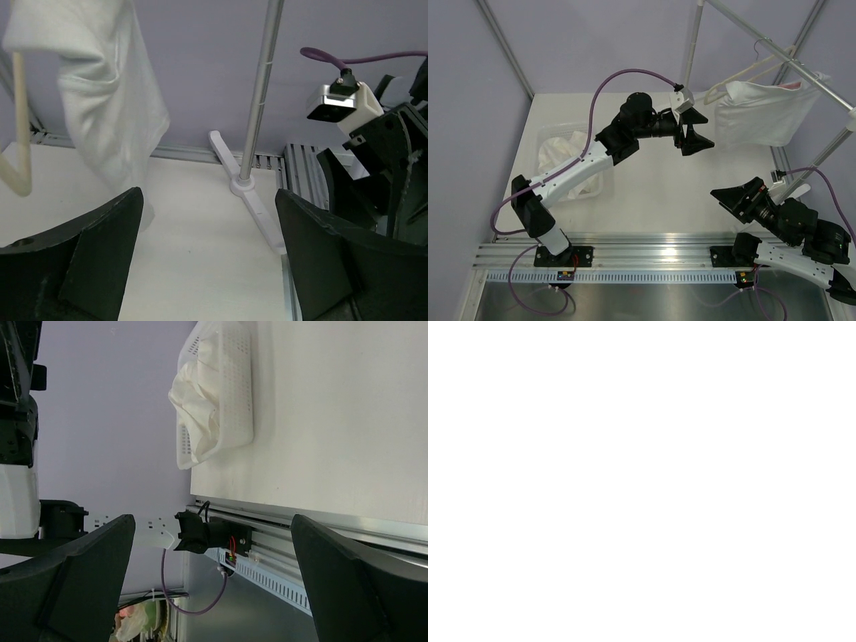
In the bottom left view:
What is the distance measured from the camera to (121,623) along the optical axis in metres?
1.097

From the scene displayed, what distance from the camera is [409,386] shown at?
33.2 cm

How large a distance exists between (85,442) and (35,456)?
516 millimetres

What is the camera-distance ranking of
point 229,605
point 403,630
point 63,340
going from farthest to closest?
1. point 63,340
2. point 229,605
3. point 403,630

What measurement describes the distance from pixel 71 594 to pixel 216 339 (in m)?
0.597

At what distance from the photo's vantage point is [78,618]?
9.0cm

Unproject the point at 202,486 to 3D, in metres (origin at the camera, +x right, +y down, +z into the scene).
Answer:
(-0.035, 0.017, 0.860)

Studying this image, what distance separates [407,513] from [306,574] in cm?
27.2

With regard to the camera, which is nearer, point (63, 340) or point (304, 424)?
point (304, 424)

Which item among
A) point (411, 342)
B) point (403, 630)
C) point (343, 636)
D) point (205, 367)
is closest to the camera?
point (403, 630)

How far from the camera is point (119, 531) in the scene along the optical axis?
12.7cm

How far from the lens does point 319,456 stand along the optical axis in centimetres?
45.1

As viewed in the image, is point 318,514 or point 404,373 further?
point 318,514

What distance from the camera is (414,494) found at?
0.320m

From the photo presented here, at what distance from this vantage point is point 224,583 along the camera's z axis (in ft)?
2.221

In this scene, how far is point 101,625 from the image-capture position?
107mm

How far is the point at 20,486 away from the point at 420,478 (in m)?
0.492

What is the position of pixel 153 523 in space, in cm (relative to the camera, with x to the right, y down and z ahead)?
(-12.4, 8.7, 57.3)

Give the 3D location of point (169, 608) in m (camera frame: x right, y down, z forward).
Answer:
(-0.175, 0.495, 1.075)

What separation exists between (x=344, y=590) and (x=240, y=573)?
0.576m

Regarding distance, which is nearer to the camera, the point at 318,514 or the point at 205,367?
the point at 318,514

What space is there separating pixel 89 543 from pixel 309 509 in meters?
0.418

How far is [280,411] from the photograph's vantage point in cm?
54.5
